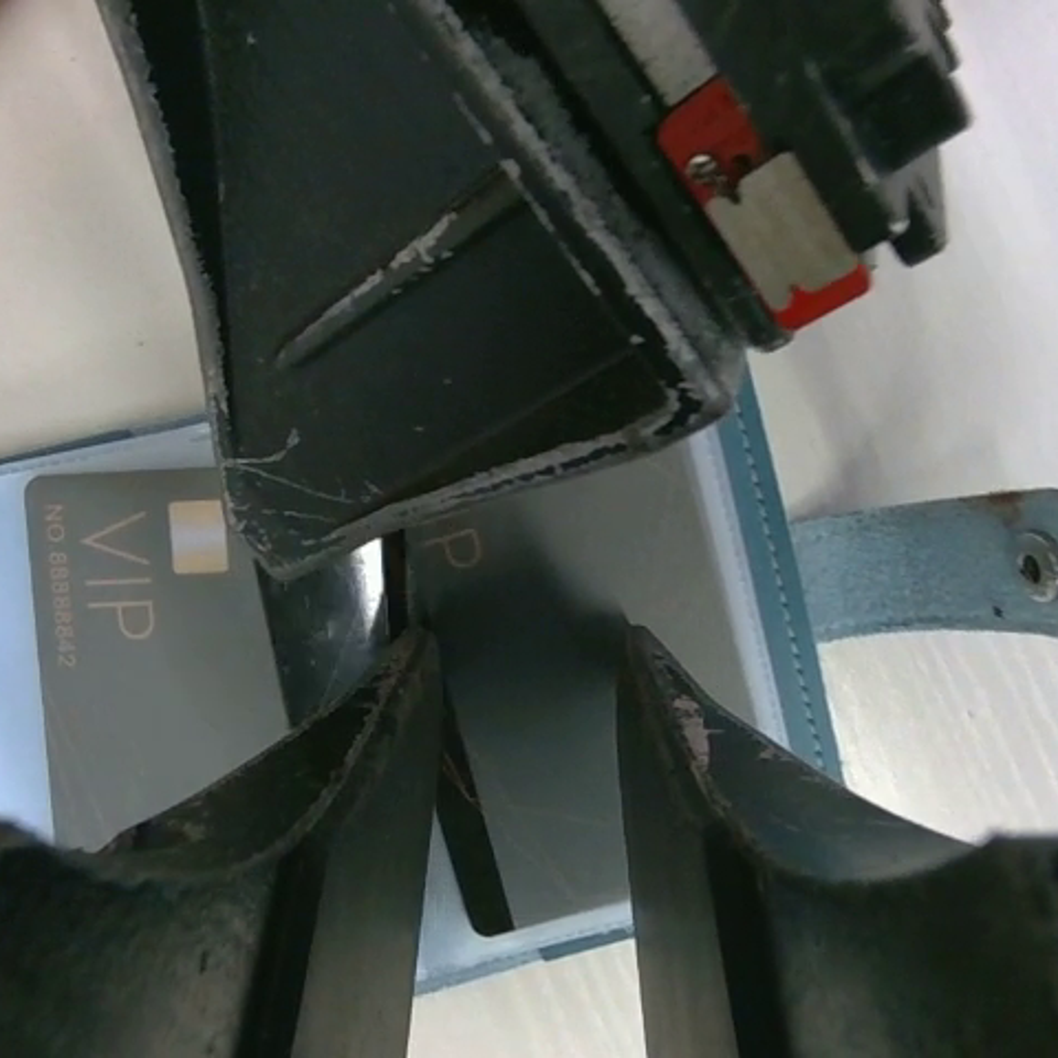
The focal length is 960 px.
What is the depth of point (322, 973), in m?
0.066
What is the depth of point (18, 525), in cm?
15.2
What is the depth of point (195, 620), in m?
0.143
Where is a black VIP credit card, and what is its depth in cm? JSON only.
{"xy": [162, 695], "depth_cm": 14.1}
